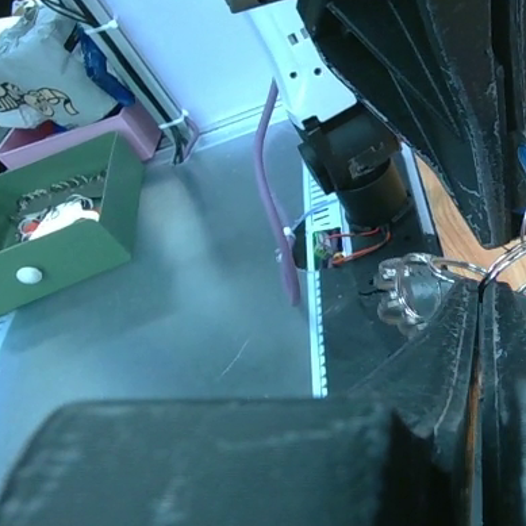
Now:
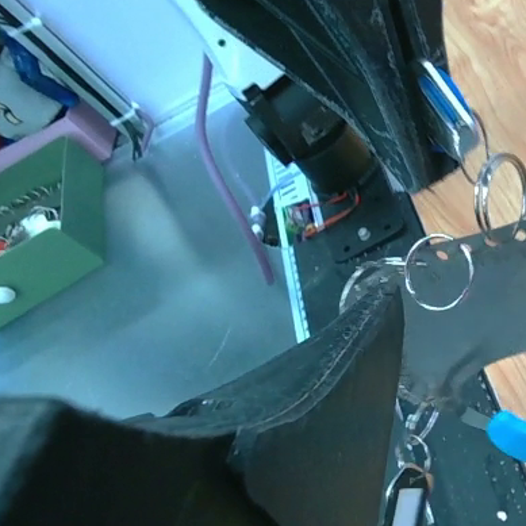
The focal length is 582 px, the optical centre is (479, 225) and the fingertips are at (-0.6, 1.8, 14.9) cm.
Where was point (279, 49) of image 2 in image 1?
[385, 103]
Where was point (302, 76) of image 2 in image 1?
[401, 129]
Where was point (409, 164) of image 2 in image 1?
[491, 222]
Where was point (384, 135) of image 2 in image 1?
[472, 193]
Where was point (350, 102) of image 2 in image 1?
[441, 157]
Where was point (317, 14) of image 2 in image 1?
[432, 79]
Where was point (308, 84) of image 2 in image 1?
[406, 137]
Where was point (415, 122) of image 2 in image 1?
[505, 185]
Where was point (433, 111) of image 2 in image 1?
[525, 178]
